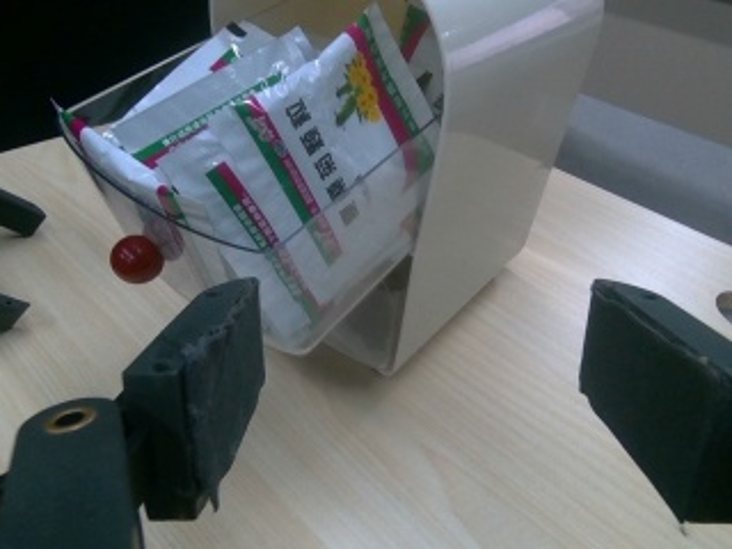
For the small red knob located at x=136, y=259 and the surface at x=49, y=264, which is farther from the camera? The surface at x=49, y=264 sits farther back.
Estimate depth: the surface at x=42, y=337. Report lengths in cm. That's 29.5 centimeters.
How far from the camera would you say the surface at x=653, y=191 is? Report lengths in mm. About 1720 millimeters from the camera.
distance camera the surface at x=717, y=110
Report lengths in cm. Close to 127.0 centimeters.
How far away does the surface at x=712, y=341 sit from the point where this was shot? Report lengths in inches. It's 2.9 inches away.
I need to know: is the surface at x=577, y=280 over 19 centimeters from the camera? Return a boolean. true
